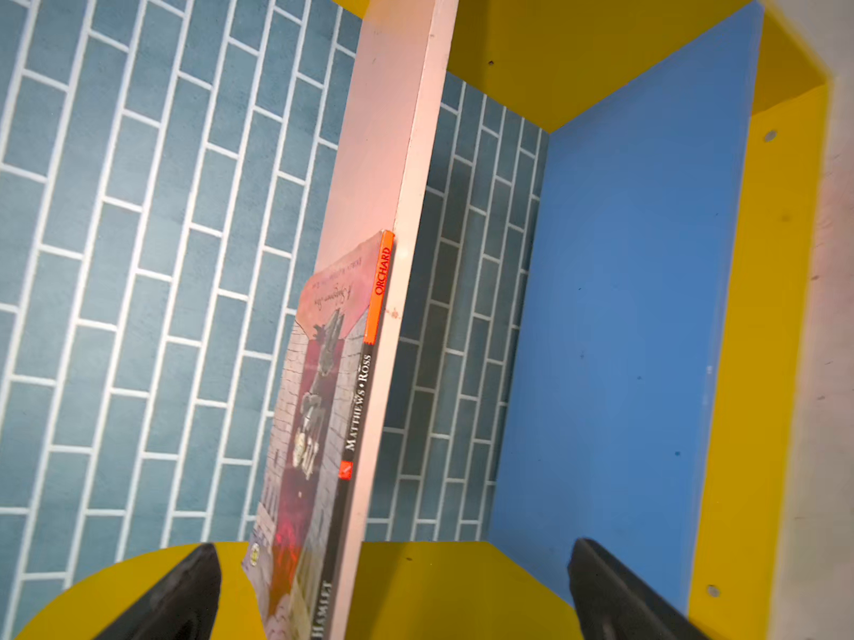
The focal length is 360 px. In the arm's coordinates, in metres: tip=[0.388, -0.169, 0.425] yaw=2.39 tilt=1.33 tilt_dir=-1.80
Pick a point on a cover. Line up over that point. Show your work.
Cover: at (290, 561)
Where the gripper would land: (843, 556)
Gap right in the picture ≈ -0.103 m
Gap up in the picture ≈ -0.002 m
Picture right, in the arm's axes = (cos(yaw), sin(yaw)) = (cos(2.39), sin(2.39)) = (-0.731, 0.683)
Picture up, in the arm's axes = (-sin(yaw), cos(yaw)) = (-0.683, -0.731)
Move = gap right * picture right + gap up * picture up = -0.103 * (-0.731, 0.683) + (-0.002) * (-0.683, -0.731) = (0.077, -0.069) m
Target = tip + move = (0.388, -0.169) + (0.077, -0.069) = (0.465, -0.238) m
Distance to move = sqrt(0.077^2 + (-0.069)^2) = 0.103 m
Lined up to begin with (within 0.02 m)? 0.103 >= 0.02, so no
